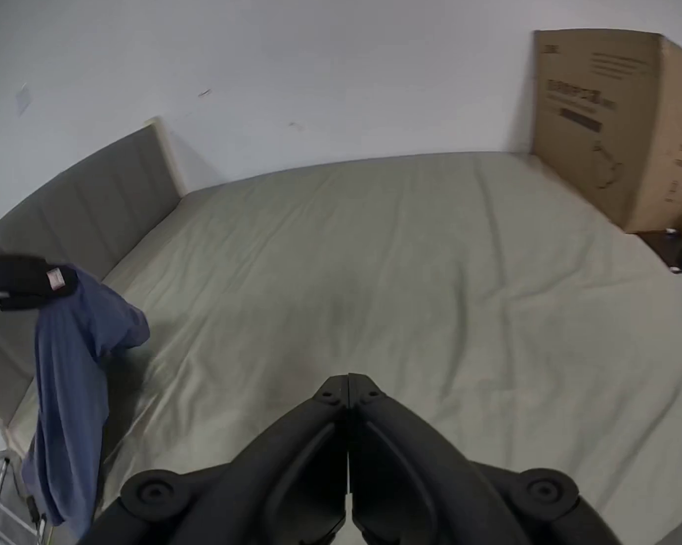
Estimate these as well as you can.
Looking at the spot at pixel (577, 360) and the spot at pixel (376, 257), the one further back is the spot at pixel (376, 257).
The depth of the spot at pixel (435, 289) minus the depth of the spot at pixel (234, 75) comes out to -38 centimeters.
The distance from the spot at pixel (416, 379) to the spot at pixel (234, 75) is 110 centimeters.
